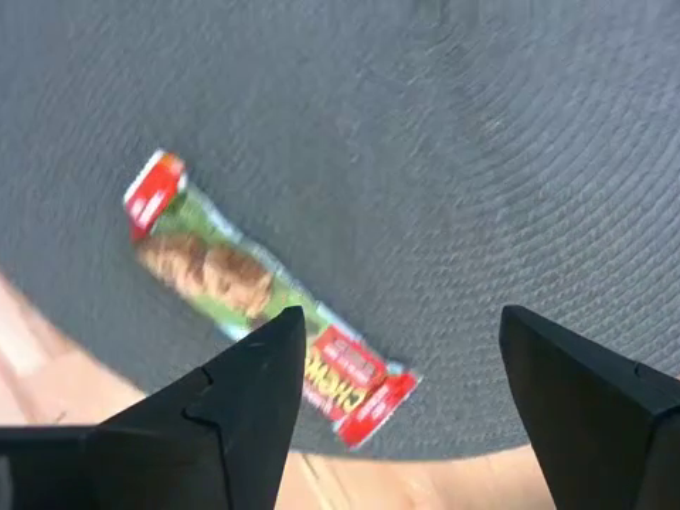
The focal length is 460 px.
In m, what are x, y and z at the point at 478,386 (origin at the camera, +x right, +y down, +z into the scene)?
(0.061, 0.057, 0.199)

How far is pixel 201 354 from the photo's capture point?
199 mm

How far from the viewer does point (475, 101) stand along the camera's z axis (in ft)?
0.551

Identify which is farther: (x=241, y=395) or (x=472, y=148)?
(x=472, y=148)

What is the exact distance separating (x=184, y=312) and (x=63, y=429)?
0.536 feet

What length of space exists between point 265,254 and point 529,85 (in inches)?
4.66

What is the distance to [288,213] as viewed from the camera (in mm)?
182

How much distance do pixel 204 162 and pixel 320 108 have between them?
0.049 metres

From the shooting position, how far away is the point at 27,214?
186 millimetres

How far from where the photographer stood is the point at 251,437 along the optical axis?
7.1 centimetres

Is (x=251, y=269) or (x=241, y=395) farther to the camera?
(x=251, y=269)

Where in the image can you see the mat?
[344, 241]

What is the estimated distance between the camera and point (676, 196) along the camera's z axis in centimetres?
17.3

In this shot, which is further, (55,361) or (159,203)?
(55,361)

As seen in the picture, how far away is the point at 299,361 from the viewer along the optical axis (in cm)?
9.7

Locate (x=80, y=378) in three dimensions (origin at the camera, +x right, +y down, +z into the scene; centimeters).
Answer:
(-11.1, 5.3, 20.4)

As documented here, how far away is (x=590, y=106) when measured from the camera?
166 mm

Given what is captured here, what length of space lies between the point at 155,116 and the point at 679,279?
0.717 ft
